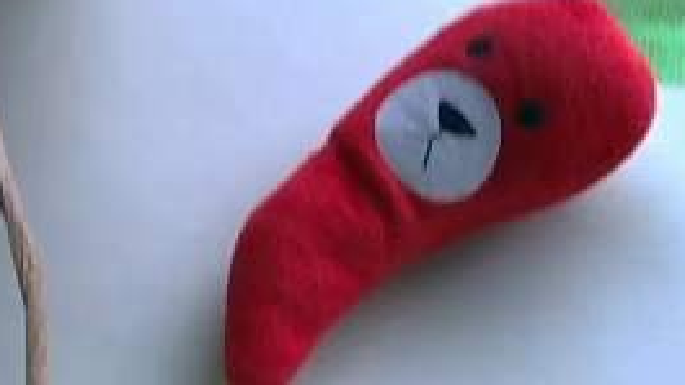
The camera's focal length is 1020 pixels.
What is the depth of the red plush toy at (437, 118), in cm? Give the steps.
True size ≈ 3.3 cm
Opposite edges: (401, 62), (503, 221)
Size in the image = √((503 - 401)² + (221 - 62)²) = 189 px
Depth = focal length × true size / size in the image = 1020 × 3.3 / 189 = 17.8 cm
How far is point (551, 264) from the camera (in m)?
0.183
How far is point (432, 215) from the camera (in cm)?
17.6
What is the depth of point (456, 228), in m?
0.178
